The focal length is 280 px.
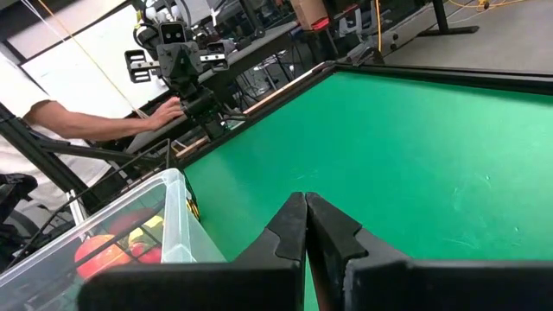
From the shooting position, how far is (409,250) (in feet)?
0.79

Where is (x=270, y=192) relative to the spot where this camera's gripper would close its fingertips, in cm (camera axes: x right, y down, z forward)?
(-2.8, 3.7, 32.0)

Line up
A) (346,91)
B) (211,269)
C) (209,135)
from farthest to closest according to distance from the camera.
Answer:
1. (209,135)
2. (346,91)
3. (211,269)

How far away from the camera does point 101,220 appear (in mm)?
224

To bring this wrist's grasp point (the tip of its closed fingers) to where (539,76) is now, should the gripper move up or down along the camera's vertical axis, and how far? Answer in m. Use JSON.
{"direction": "up", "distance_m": 0.111}

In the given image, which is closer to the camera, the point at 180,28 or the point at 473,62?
the point at 180,28

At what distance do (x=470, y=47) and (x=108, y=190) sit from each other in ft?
9.70

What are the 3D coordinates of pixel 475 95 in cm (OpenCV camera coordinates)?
(26.0, -8.1, 37.3)

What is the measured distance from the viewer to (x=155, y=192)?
23.7 cm

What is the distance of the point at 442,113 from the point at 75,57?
3.40 metres

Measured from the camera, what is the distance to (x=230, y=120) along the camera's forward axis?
0.80 metres

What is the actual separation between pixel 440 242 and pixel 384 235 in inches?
1.91

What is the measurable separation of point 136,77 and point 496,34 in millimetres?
3033

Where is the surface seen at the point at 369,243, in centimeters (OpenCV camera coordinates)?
(2.1, 2.1, 6.6)

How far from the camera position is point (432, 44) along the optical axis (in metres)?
2.99

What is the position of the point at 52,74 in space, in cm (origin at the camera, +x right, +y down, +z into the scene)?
(-228.1, -80.9, 276.0)

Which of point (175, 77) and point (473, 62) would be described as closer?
point (175, 77)

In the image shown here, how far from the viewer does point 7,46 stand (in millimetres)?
2726

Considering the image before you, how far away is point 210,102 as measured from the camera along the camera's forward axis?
705mm

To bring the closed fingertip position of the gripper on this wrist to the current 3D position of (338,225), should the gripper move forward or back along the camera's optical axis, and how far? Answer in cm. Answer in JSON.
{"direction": "back", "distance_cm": 3.3}

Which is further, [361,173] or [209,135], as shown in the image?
[209,135]

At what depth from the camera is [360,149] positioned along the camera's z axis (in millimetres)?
405

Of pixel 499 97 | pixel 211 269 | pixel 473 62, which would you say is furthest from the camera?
pixel 473 62

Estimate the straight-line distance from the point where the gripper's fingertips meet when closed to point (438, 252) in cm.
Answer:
17.6

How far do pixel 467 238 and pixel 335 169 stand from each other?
190mm

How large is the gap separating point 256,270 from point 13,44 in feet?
12.96

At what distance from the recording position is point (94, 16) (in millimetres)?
2755
